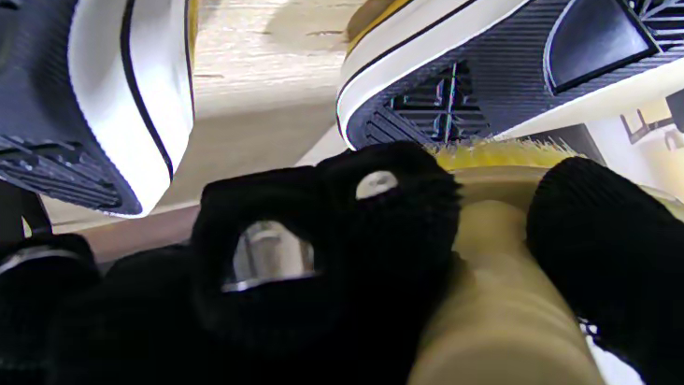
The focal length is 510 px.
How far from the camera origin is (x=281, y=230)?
0.259 ft

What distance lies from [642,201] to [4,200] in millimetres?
257

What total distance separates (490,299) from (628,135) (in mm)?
911

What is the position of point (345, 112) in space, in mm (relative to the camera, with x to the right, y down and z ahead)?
(1, -35, 223)

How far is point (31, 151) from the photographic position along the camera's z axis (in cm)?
12.1

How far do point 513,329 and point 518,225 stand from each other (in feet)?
0.156

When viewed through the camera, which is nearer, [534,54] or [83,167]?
[83,167]

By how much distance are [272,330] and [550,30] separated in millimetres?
152

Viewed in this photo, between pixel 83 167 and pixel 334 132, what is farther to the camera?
pixel 334 132

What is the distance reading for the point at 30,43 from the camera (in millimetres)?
73

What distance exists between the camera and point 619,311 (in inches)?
3.89

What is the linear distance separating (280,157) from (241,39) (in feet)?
0.617

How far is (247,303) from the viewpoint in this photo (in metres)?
0.075

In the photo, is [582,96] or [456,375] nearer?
[456,375]

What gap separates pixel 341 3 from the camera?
0.216 metres

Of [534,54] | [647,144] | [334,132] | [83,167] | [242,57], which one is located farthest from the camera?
[647,144]

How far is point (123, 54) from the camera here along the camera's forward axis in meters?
0.085

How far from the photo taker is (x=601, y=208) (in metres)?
0.108

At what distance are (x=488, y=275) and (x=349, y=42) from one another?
18.4 centimetres

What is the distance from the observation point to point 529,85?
0.659 ft

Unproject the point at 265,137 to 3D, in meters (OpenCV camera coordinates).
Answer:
(-0.053, -0.038, 0.347)

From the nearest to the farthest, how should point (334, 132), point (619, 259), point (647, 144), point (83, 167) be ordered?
point (619, 259), point (83, 167), point (334, 132), point (647, 144)

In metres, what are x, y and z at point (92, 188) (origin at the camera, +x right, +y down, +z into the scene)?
(-0.072, -0.001, 0.141)
